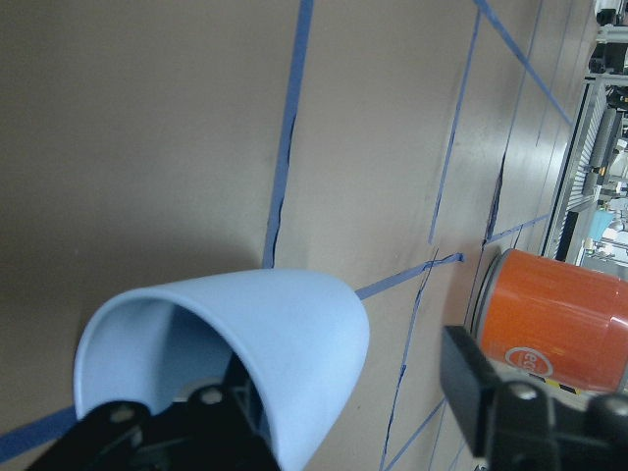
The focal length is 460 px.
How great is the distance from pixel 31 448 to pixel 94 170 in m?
0.09

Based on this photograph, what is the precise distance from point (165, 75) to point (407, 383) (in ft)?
1.40

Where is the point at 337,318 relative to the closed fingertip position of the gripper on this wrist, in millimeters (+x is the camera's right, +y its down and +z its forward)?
(-6, -7, 15)

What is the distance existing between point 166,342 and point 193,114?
89mm

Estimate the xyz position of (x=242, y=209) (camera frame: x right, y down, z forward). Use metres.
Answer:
(-0.035, -0.011, 0.204)

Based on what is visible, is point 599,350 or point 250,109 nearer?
point 250,109

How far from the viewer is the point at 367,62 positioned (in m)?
0.26

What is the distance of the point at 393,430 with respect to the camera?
0.49m

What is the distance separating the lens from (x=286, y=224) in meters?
0.23

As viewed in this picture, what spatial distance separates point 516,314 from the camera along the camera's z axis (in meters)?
0.66

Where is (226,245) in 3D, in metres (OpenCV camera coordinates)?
(-0.042, 0.005, 0.201)

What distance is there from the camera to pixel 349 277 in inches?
12.20

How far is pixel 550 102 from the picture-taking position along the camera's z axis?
80.1 cm

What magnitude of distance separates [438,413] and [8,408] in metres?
0.62

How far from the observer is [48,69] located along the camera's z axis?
12.4cm

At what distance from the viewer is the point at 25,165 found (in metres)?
0.13

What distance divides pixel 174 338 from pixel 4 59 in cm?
11.2

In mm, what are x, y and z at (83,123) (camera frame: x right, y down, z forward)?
(-71, -33, 136)

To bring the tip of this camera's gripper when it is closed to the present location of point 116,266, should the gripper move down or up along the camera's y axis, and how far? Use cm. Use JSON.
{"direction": "up", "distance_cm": 2.7}

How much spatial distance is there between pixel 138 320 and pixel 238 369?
2.42 inches

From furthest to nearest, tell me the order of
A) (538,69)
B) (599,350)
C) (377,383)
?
(538,69), (599,350), (377,383)

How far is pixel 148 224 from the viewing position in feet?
0.54

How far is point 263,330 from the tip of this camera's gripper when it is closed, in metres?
0.04

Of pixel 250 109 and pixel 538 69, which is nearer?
pixel 250 109

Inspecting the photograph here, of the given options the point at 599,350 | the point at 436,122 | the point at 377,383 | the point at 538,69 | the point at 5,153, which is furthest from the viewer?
the point at 538,69

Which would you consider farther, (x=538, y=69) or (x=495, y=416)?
(x=538, y=69)

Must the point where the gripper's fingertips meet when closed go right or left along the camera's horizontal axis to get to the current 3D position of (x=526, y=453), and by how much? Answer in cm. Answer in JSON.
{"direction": "right", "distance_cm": 2.4}
